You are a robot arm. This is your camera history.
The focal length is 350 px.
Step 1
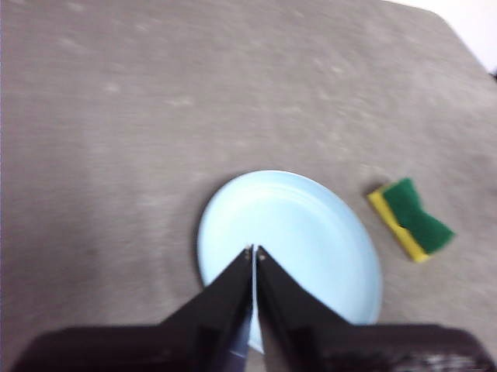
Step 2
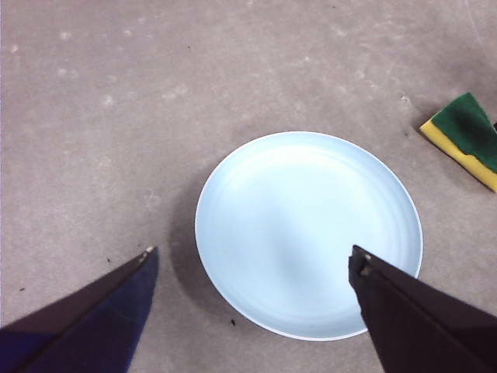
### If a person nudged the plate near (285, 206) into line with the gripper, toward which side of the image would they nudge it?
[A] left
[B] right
A

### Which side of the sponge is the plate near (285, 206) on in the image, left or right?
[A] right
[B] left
B

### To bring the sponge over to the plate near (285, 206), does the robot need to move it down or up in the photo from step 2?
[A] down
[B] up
A

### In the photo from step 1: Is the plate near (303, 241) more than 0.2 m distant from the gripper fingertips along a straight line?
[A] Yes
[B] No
A

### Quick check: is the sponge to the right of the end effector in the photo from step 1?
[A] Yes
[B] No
A

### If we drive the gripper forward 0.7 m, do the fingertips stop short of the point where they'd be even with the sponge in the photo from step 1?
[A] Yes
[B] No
B

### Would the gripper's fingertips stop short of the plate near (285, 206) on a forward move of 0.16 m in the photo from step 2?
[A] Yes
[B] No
A

